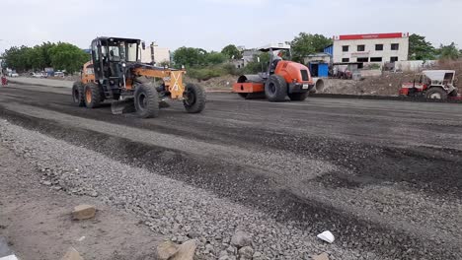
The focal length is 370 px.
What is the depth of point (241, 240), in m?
3.666
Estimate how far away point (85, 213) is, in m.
4.273
